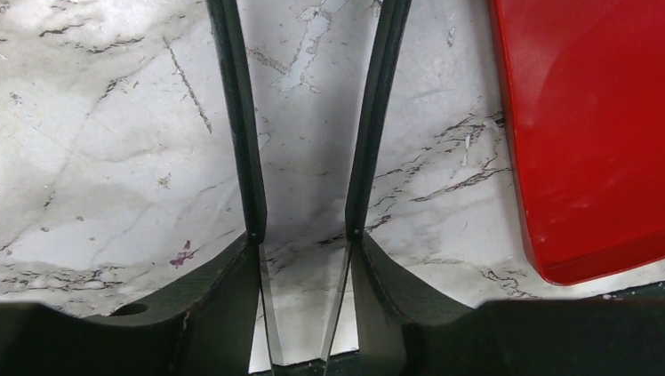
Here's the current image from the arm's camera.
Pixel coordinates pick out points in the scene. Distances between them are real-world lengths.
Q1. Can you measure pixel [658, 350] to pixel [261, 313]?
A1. They're about 15.7 centimetres apart.

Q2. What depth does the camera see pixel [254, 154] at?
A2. Somewhere near 13.4 centimetres.

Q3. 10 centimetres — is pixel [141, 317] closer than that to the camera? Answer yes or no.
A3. Yes.

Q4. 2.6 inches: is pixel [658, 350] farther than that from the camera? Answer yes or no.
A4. No.

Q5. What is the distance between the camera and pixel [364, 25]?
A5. Maybe 11.9 centimetres.

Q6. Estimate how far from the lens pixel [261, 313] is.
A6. The depth is 17.1 centimetres.

